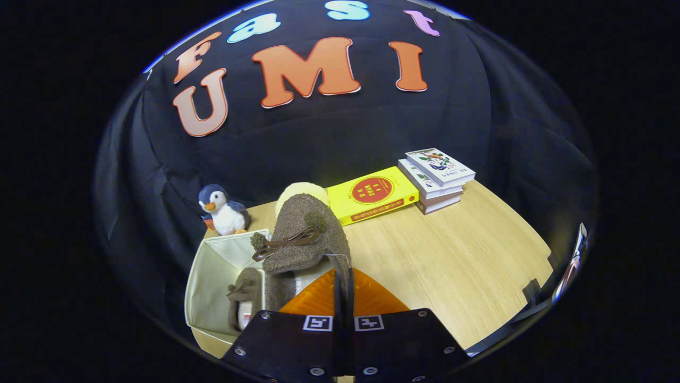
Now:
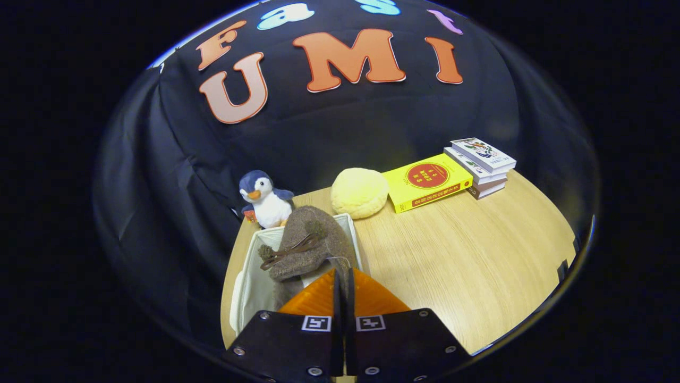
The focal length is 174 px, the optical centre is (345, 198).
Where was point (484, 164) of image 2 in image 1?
[435, 177]
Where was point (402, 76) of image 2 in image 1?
[357, 87]
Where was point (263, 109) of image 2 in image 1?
[224, 124]
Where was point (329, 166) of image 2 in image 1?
[279, 179]
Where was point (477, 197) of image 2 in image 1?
[424, 212]
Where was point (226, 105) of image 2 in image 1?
[193, 119]
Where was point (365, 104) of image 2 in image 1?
[316, 118]
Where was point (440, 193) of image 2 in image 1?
[381, 209]
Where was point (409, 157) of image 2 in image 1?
[360, 170]
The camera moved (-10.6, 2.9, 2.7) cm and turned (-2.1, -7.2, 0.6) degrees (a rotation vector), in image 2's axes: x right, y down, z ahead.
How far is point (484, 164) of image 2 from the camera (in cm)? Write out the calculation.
Match in image 1: (435, 177)
Lens distortion: too large to triangulate
Estimated depth ≈ 41.6 cm
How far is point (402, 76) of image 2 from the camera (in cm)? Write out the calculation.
Match in image 1: (357, 87)
Lens distortion: too large to triangulate
Estimated depth ≈ 44.8 cm
